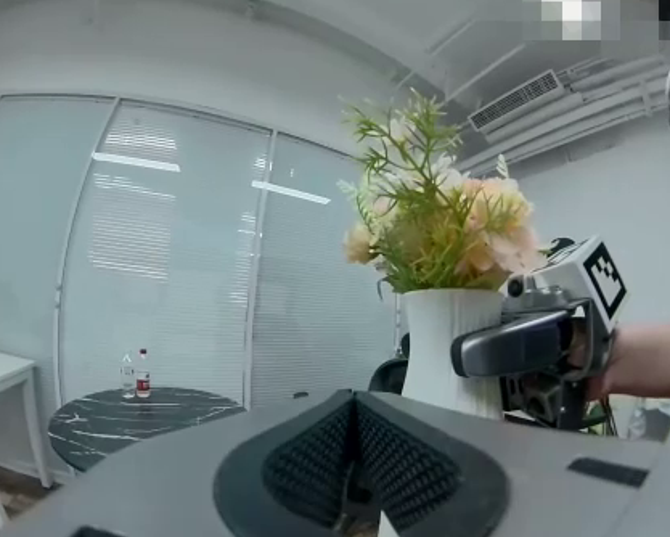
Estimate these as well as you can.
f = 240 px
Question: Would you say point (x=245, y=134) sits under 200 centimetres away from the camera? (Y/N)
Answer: Y.

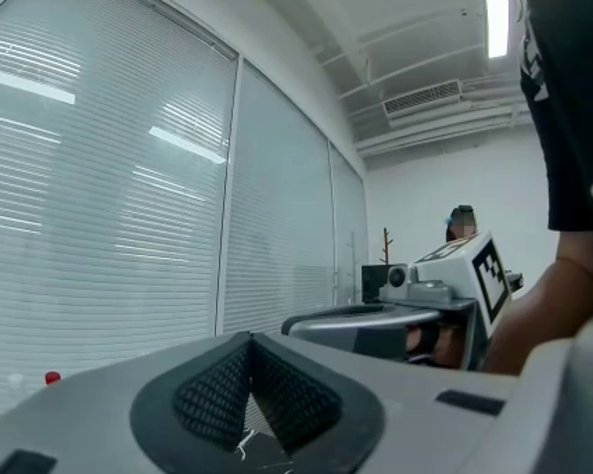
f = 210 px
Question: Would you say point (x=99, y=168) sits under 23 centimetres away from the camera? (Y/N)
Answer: N.

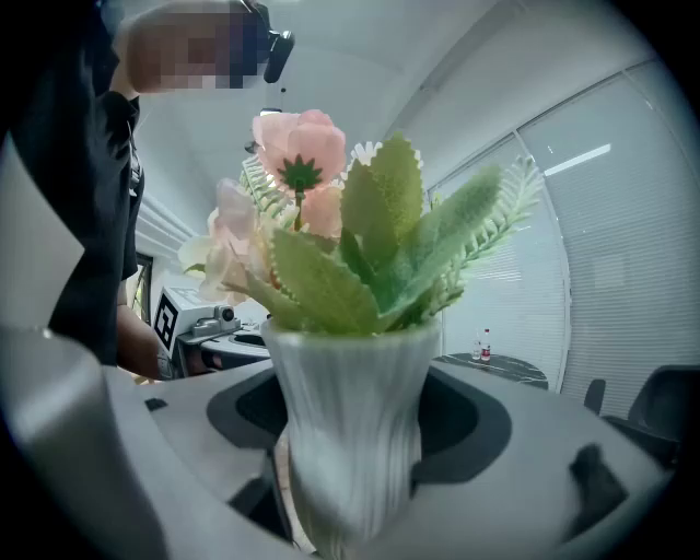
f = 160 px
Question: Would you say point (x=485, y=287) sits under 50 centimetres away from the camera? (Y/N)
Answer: N.

